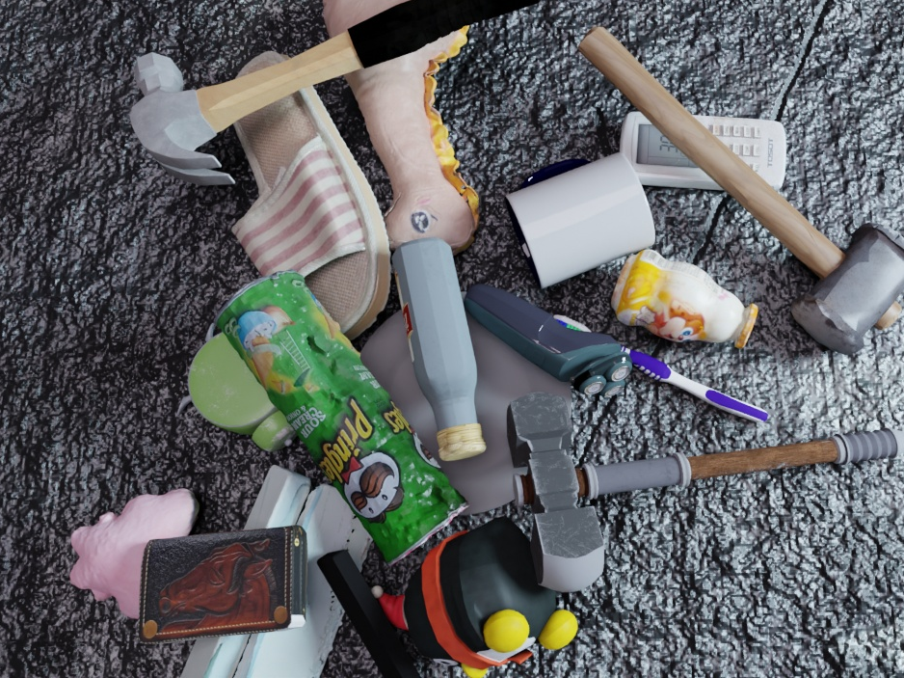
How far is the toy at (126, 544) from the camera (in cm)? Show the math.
Edges: (191, 491), (119, 610)
Physical size across the line of sight ≈ 10.4 cm
Apparent size = √((191 − 119)² + (610 − 491)²) = 139 px
Focal length ≈ 880 px
Distance from the camera = focal length × physical size / apparent size = 880 × 10.4 / 139 = 65.8 cm
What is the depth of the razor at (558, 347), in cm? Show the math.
Edges: (464, 306), (627, 376)
Physical size across the line of sight ≈ 13.8 cm
Apparent size = √((627 − 464)² + (376 − 306)²) = 177 px
Distance from the camera = focal length × physical size / apparent size = 880 × 13.8 / 177 = 68.6 cm
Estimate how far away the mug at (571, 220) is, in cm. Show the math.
Edges: (521, 243), (645, 194)
Physical size across the line of sight ≈ 10.7 cm
Apparent size = √((645 − 521)² + (243 − 194)²) = 133 px
Distance from the camera = focal length × physical size / apparent size = 880 × 10.7 / 133 = 70.8 cm
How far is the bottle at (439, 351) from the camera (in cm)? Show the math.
Edges: (418, 240), (464, 459)
Physical size across the line of sight ≈ 16.9 cm
Apparent size = √((464 − 418)² + (459 − 240)²) = 224 px
Distance from the camera = focal length × physical size / apparent size = 880 × 16.9 / 224 = 66.4 cm
